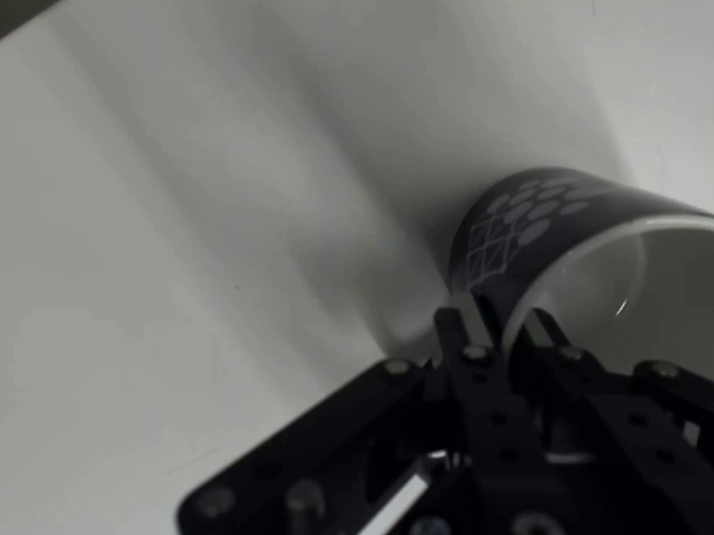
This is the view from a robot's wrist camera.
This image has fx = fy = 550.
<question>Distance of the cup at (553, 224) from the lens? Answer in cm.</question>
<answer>14.9</answer>
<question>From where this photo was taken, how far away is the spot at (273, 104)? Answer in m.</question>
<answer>0.223</answer>
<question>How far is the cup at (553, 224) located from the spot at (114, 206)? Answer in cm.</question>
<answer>17.8</answer>
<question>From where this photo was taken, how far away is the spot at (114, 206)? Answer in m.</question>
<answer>0.234</answer>
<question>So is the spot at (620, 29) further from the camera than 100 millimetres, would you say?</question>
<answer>yes</answer>
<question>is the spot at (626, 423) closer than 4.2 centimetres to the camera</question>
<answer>no</answer>
